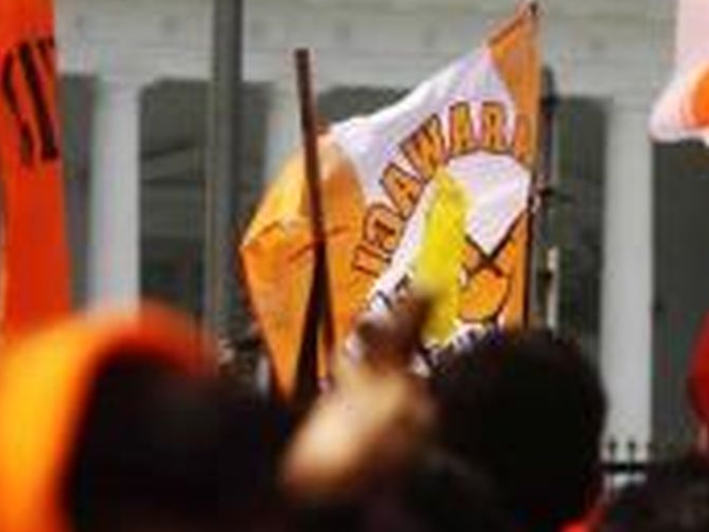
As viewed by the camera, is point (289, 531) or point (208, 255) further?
point (208, 255)

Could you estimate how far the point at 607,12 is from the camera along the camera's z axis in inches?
2815

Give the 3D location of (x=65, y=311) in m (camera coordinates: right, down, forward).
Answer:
(-0.59, 0.09, 10.85)

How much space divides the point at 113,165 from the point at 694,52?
58.7 metres

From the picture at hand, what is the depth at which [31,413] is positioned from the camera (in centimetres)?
315

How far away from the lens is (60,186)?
34.7 ft

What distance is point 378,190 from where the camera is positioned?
57.5 ft

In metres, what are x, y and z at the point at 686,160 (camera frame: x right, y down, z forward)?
(4.68, -1.49, 74.93)

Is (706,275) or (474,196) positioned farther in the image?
(706,275)

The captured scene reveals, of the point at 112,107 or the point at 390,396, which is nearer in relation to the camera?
the point at 390,396

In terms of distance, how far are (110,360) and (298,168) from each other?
52.1 feet

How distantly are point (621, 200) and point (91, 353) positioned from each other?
68430 mm

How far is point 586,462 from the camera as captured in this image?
5.32m

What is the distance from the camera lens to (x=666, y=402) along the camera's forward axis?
74.8m

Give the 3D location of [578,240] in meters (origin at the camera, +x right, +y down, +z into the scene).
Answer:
(3.14, -0.35, 74.28)

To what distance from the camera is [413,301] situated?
3.35m

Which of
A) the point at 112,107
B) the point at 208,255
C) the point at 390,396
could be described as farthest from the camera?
the point at 112,107

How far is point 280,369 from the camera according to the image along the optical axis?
15.2 metres

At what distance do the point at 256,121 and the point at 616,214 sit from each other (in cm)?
505

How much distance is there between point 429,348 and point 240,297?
9558mm

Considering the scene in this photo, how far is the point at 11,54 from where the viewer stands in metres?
10.7

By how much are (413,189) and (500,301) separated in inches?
51.3

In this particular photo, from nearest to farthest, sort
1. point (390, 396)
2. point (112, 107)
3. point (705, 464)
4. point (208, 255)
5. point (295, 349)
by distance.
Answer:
point (390, 396), point (705, 464), point (295, 349), point (208, 255), point (112, 107)
